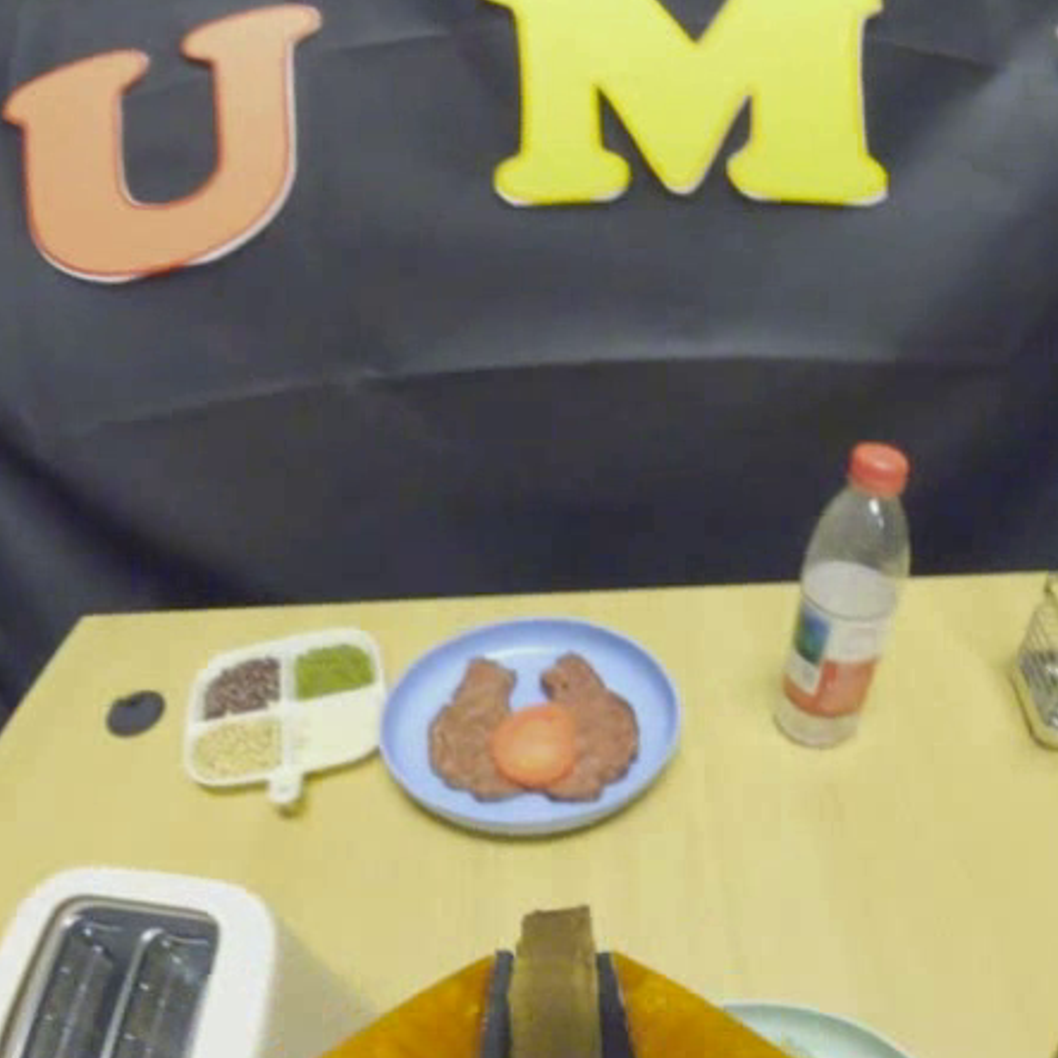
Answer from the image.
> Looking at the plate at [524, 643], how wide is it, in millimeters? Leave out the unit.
203
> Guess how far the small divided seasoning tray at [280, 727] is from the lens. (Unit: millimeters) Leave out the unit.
519
